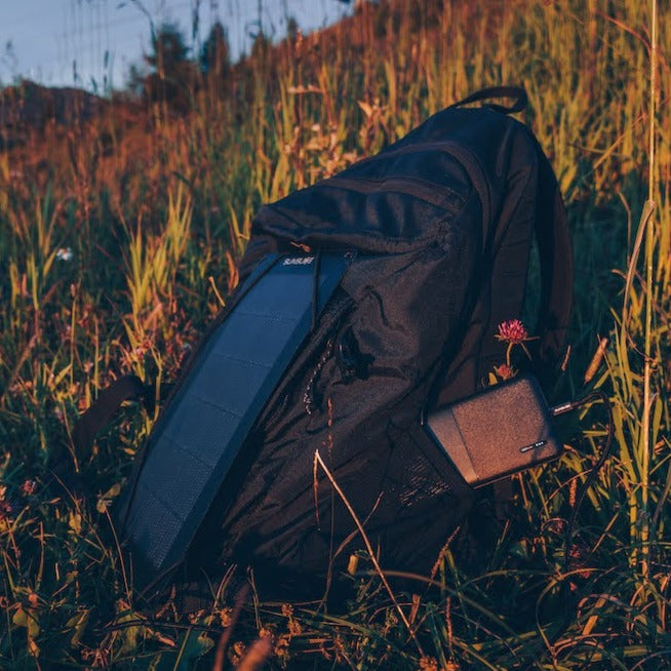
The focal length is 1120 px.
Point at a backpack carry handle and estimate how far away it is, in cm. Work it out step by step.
Position in the image: (499, 93)
Opposite edges: (450, 105), (527, 99)
Apparent size = √((527 − 450)² + (105 − 99)²) = 77 px
Real size ≈ 7.5 cm
Depth = focal length × real size ÷ apparent size = 1120 × 7.5 ÷ 77 = 109.1 cm
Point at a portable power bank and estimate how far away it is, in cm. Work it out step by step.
Position in the image: (496, 431)
Opposite edges: (437, 443), (551, 419)
Apparent size = √((551 − 437)² + (443 − 419)²) = 116 px
Real size ≈ 9.7 cm
Depth = focal length × real size ÷ apparent size = 1120 × 9.7 ÷ 116 = 93.7 cm
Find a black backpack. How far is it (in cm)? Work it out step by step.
Position in the image: (358, 359)
Opposite edges: (145, 585), (522, 92)
Apparent size = √((522 − 145)² + (585 − 92)²) = 621 px
Real size ≈ 53.5 cm
Depth = focal length × real size ÷ apparent size = 1120 × 53.5 ÷ 621 = 96.5 cm
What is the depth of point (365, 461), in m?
0.942
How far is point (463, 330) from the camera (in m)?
0.972
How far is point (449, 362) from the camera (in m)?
0.972
